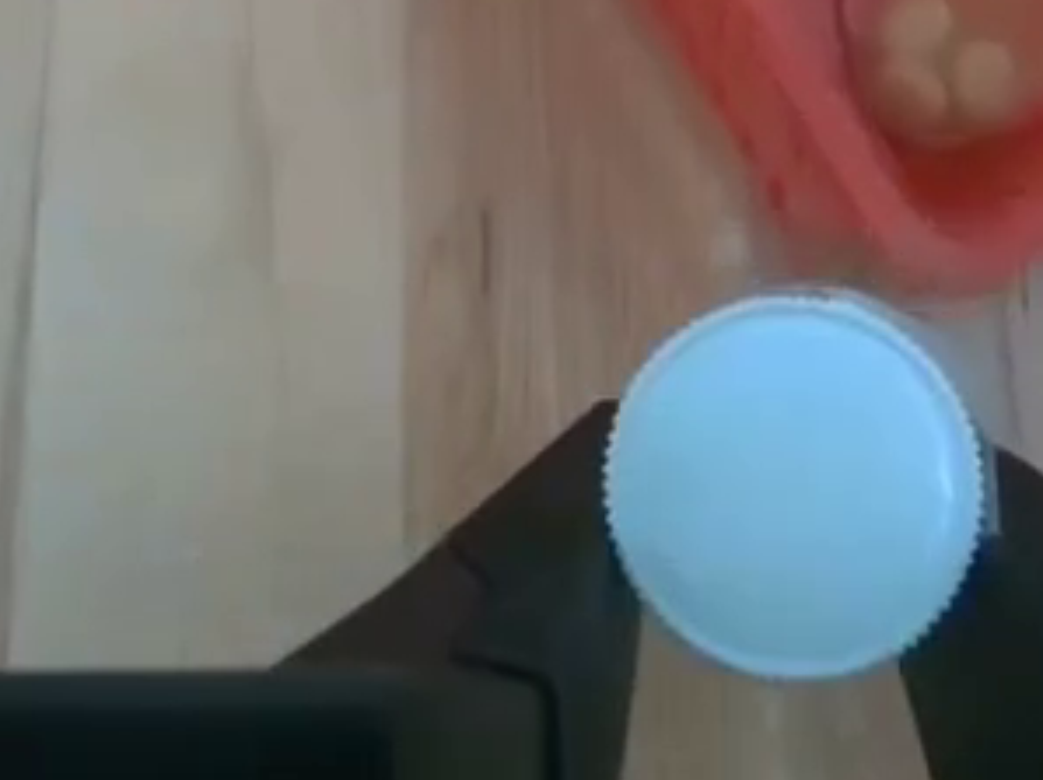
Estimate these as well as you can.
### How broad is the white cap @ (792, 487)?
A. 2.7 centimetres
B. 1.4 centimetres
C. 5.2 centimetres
A

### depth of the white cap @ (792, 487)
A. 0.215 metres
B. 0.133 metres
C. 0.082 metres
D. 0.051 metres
C

